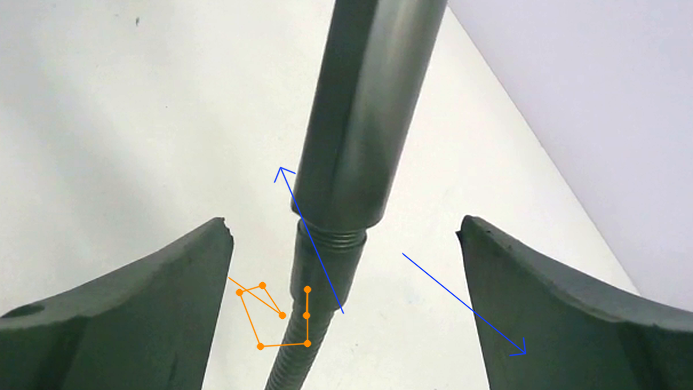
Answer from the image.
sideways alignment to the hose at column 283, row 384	left 23mm
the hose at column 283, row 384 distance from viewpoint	164mm
